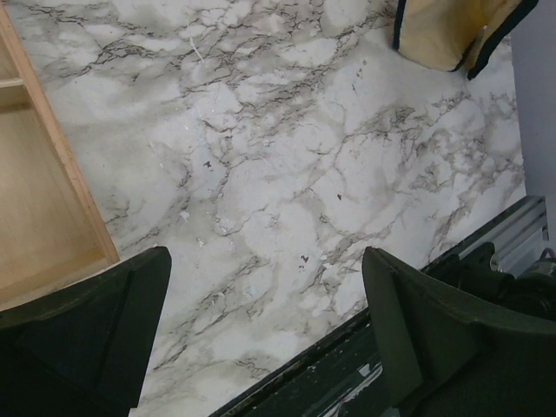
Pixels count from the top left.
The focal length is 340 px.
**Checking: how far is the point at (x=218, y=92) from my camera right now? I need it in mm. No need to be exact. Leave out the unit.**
291

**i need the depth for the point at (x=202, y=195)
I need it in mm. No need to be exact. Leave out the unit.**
287

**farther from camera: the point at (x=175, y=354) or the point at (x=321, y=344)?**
point at (x=321, y=344)

